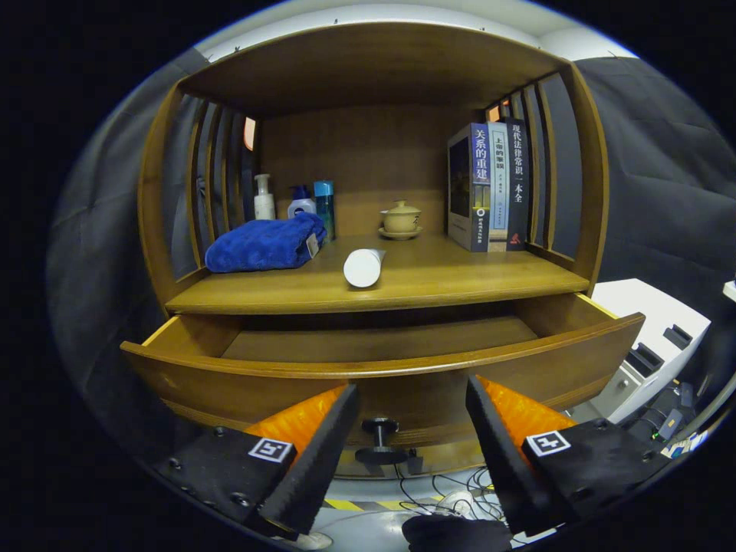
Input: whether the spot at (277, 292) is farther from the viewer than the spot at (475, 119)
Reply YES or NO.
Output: NO
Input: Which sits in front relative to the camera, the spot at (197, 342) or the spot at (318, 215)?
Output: The spot at (197, 342) is the nearer one.
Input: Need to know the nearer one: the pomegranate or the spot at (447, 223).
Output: I can't see the pomegranate here.
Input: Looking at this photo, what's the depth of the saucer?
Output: Estimated at 19.5 in.
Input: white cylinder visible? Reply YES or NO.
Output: YES
